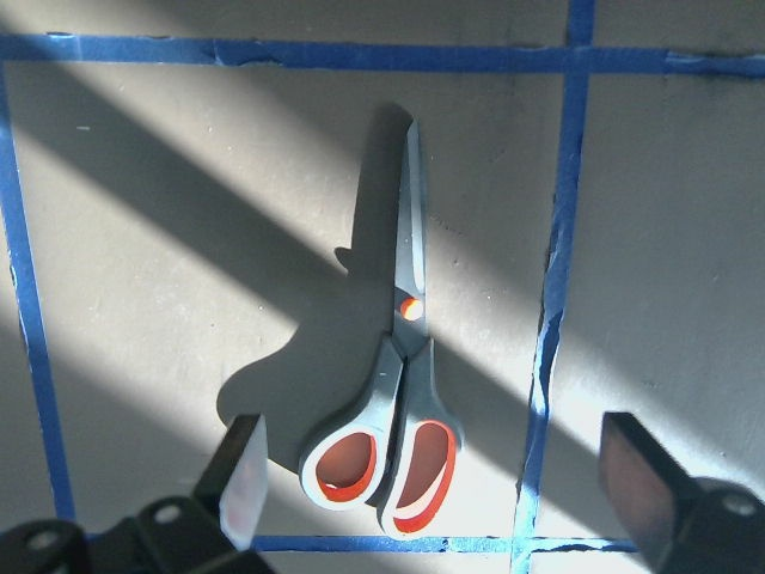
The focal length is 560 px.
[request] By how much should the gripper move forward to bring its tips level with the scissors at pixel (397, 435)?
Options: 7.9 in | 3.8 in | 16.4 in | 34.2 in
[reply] 3.8 in
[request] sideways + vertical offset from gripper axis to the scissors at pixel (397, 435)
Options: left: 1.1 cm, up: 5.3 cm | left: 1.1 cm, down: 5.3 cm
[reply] left: 1.1 cm, down: 5.3 cm
